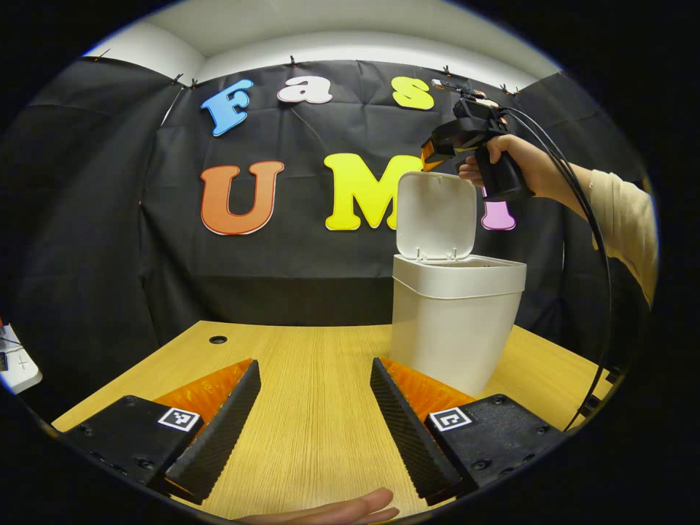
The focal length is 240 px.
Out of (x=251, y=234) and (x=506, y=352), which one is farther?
(x=251, y=234)

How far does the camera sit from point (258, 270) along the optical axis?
64.5cm

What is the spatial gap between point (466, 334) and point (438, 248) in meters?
0.228

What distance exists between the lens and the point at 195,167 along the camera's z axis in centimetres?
59.5

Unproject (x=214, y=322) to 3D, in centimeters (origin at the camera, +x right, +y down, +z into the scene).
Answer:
(-43.4, 22.2, 63.5)

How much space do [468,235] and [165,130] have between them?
1038 mm

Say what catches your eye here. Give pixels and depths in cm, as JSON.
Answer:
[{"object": "white desktop bin", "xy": [456, 327], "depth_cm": 27.2}, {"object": "wooden table", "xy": [301, 350], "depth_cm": 51.9}]

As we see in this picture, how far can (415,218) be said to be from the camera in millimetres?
437

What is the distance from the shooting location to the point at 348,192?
686 mm

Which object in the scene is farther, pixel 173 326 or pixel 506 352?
pixel 173 326

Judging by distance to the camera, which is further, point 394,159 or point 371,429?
point 394,159

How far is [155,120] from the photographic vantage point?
1.515 ft

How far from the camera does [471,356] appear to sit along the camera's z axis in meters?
0.284

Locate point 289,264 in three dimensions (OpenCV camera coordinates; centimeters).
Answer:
(-17.6, 0.6, 66.0)

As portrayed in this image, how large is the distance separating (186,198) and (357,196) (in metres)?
0.554

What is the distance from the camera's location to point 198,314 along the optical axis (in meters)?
0.635

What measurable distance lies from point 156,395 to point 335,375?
0.361m

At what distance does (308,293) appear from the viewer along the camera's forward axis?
0.671m
